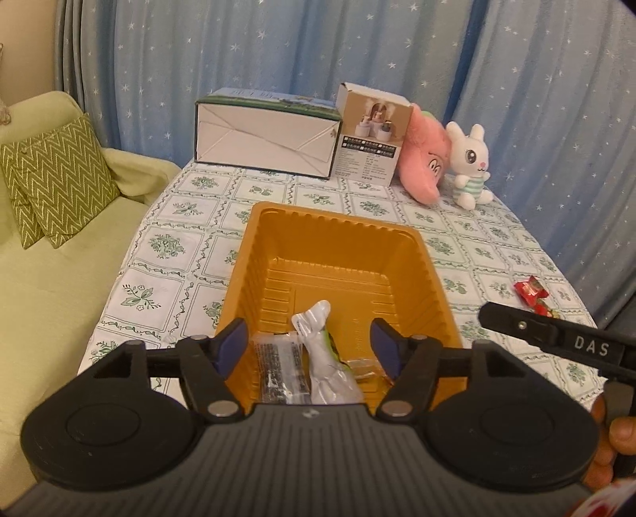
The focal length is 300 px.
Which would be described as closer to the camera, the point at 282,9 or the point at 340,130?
the point at 340,130

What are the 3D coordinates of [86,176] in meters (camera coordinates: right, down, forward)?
(-0.803, -0.267, 0.813)

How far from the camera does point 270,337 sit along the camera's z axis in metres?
0.27

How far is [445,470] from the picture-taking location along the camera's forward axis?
3.9cm

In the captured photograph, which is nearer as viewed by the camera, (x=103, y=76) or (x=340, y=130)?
(x=340, y=130)

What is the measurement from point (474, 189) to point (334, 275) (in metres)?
0.43

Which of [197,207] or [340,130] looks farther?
[340,130]

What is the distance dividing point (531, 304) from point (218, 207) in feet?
1.74

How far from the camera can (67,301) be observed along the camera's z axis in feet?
1.98

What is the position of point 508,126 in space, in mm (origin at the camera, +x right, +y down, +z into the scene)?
(611, -387, 707)

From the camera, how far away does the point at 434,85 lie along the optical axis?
640mm

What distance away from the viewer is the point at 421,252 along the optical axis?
13.56 inches

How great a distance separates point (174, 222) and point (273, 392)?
0.28m

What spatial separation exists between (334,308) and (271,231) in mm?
120

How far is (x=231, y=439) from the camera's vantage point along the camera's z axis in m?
0.05

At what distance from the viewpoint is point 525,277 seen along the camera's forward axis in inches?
17.81

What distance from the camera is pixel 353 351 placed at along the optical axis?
295 mm

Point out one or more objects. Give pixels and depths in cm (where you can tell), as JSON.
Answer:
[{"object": "pink plush", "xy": [421, 159], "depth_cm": 57.8}, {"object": "zigzag cushion", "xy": [56, 175]}, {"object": "brown box", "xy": [372, 135], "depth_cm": 54.5}, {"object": "small brownish sweet", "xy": [364, 368], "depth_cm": 26.6}, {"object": "orange plastic tray", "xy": [338, 243], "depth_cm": 37.4}, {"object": "white box", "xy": [266, 139], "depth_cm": 52.9}]
